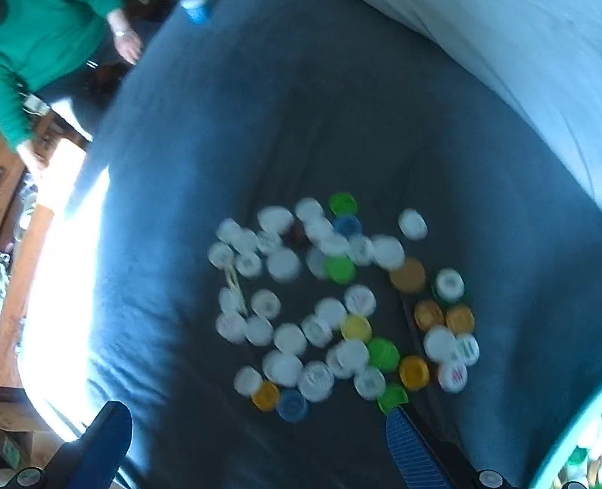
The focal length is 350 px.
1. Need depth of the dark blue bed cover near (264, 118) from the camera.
Roughly 52.4 centimeters
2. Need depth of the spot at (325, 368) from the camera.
Roughly 33.8 centimeters
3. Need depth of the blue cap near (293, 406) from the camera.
Roughly 33.9 centimeters
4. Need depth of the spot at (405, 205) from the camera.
Roughly 41.1 centimeters
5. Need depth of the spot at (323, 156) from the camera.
Roughly 46.9 centimeters
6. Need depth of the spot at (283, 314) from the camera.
Roughly 38.5 centimeters
